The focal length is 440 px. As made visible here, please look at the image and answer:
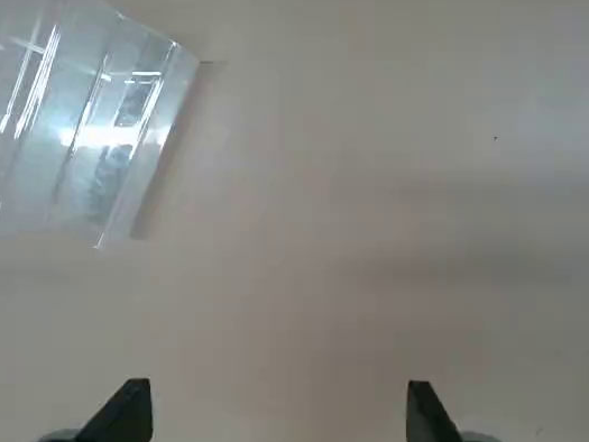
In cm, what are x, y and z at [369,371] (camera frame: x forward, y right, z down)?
(55.5, 9.8, 19.7)

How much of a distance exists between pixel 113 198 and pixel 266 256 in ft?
0.656

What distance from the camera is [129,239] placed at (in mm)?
549

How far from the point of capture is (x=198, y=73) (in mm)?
521

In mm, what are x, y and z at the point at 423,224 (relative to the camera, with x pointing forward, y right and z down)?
(531, 158, 5)

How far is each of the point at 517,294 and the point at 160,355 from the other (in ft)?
1.528

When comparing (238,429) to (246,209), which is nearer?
(246,209)

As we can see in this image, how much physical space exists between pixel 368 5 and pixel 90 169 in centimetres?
38.0

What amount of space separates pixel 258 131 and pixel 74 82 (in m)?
0.221

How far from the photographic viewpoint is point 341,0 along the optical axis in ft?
1.655

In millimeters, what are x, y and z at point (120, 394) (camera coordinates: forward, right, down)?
(130, -53, 53)

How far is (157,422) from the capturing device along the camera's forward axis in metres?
0.577

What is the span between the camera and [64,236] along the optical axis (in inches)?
21.77

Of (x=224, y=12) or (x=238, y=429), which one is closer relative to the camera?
(x=224, y=12)

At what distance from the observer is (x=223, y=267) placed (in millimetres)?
548

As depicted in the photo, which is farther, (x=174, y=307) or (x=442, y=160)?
(x=174, y=307)

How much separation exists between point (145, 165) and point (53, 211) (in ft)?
0.431

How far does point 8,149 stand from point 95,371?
0.983 ft

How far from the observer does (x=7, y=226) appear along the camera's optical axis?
21.65 inches

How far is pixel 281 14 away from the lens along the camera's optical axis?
50.9 cm

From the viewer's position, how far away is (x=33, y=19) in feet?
1.691
